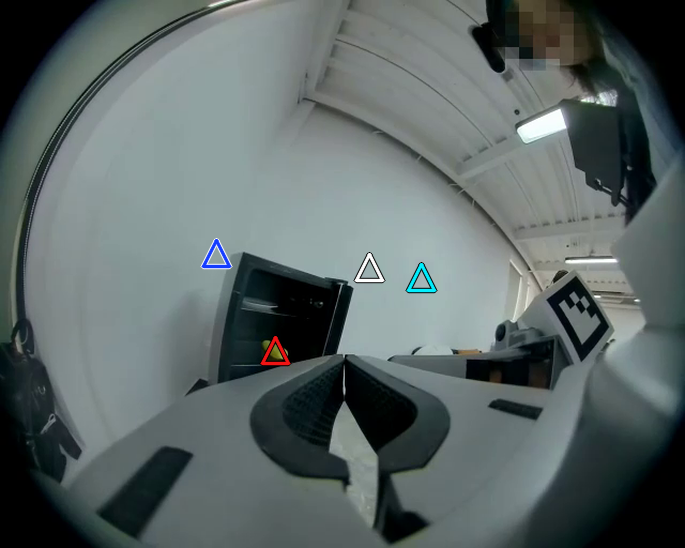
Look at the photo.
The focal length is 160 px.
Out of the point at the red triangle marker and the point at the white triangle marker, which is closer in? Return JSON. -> {"estimate": "point at the red triangle marker"}
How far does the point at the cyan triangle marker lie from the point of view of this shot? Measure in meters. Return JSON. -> {"estimate_m": 1.56}
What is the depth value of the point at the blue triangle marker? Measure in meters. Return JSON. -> {"estimate_m": 0.91}
